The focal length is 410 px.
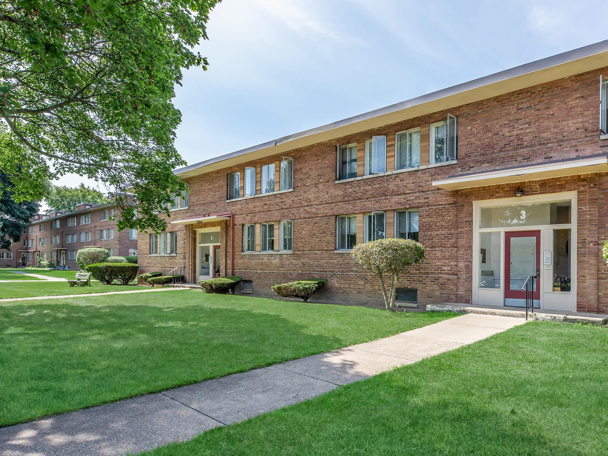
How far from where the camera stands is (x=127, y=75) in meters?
7.96

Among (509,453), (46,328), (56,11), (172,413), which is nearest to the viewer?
(509,453)

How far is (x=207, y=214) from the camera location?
2223cm

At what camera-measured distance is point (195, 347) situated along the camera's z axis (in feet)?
23.4

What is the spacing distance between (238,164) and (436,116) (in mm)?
10741

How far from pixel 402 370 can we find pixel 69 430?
12.9 feet

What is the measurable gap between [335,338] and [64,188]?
1433cm

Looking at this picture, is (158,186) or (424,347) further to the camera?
(158,186)

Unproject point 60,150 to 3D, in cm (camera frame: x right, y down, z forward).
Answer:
(-757, -241, 1306)

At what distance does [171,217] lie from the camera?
25.1m

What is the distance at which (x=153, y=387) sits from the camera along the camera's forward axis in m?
5.01

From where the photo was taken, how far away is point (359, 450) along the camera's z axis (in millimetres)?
3326

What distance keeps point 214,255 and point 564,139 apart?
17205 mm

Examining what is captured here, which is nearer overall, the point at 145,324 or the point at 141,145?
the point at 145,324

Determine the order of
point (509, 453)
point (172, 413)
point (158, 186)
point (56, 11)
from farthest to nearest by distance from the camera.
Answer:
point (158, 186), point (56, 11), point (172, 413), point (509, 453)

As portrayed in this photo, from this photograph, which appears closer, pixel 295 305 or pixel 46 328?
pixel 46 328

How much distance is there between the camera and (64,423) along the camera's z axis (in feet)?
13.2

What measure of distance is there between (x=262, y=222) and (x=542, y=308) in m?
12.0

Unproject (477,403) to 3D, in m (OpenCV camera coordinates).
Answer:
(1.83, 1.86, 4.29)

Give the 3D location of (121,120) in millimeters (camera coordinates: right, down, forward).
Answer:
(-3613, -2127, 8253)

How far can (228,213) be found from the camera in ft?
67.6

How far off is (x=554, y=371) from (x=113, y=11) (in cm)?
800

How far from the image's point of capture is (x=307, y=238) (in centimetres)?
1678
